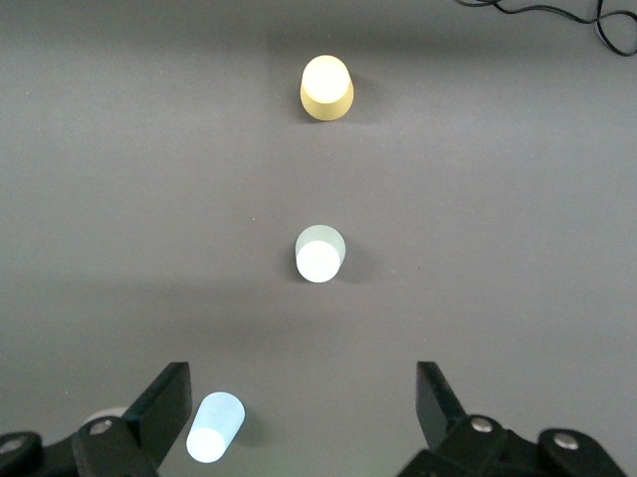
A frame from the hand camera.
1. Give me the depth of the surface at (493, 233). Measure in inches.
About 22.7in.
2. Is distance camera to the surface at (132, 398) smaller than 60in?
Yes.
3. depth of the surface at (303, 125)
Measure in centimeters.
About 55.8cm.
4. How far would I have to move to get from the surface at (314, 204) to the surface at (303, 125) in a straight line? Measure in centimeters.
About 11.5cm.
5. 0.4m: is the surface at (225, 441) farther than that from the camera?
Yes.
